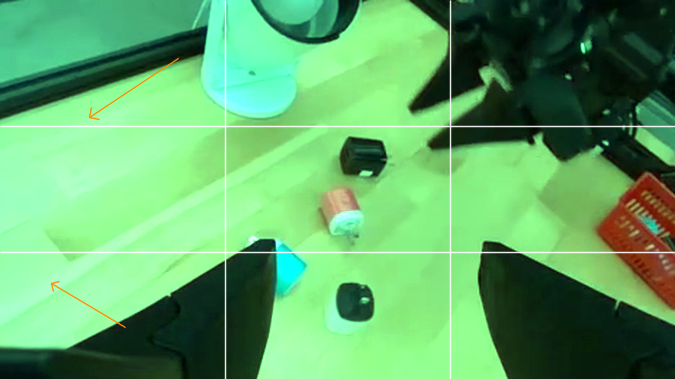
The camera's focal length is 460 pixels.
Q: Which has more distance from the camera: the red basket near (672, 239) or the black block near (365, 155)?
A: Of the black block near (365, 155) and the red basket near (672, 239), the one sitting further away is the red basket.
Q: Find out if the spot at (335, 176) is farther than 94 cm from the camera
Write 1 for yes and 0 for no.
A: 0
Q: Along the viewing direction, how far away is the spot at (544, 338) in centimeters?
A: The spot at (544, 338) has a depth from the camera of 7.9 cm.
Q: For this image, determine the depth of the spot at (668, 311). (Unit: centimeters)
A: Along the camera's viewing axis, the spot at (668, 311) is 56.3 cm out.
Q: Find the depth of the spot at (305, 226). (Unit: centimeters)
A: Looking through the camera, the spot at (305, 226) is about 43.1 cm away.
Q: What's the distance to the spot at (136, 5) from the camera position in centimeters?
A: The estimated depth of the spot at (136, 5) from the camera is 185.4 cm.
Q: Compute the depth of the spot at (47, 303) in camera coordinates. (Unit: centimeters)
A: The camera is separated from the spot at (47, 303) by 31.2 cm.
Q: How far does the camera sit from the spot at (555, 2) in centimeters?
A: The depth of the spot at (555, 2) is 29.9 cm.
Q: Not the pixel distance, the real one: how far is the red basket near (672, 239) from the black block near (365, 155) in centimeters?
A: The red basket near (672, 239) and the black block near (365, 155) are 43.2 cm apart.
